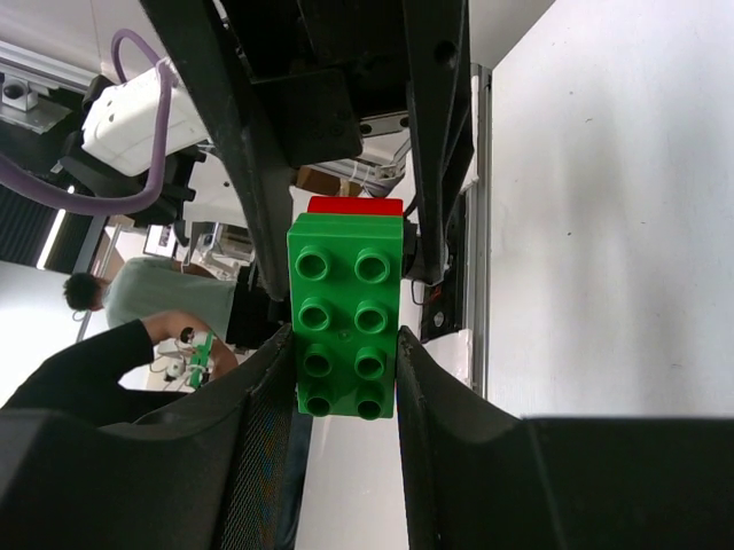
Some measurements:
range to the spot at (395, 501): 0.602 m
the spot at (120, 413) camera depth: 1.035 m
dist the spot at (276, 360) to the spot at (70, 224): 4.563 m
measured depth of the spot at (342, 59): 0.179 m
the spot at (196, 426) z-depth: 0.064 m
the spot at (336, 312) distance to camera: 0.128 m
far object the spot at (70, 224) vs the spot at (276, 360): the spot at (70, 224)
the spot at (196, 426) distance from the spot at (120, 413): 1.151 m
